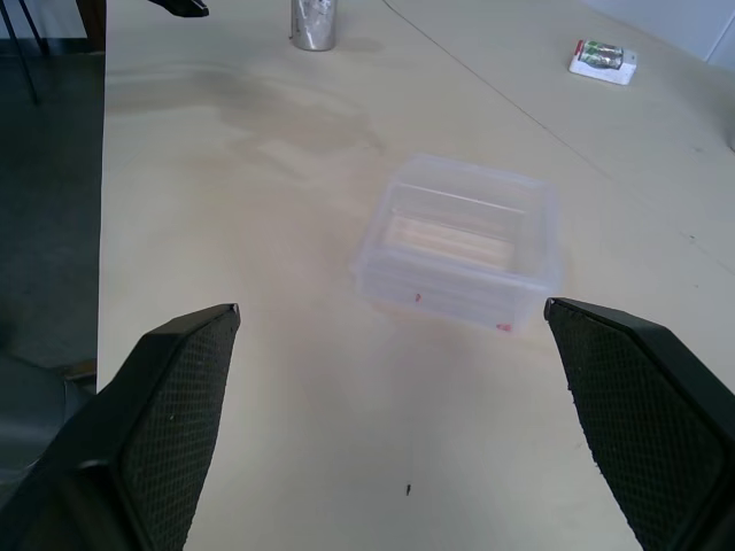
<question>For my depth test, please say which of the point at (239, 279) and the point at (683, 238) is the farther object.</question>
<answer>The point at (683, 238).</answer>
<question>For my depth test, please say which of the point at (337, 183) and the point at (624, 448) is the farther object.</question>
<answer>The point at (337, 183).</answer>
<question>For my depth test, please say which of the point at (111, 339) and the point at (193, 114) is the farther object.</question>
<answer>The point at (193, 114).</answer>
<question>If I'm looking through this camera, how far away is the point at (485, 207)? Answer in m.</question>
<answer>Around 0.318 m.</answer>
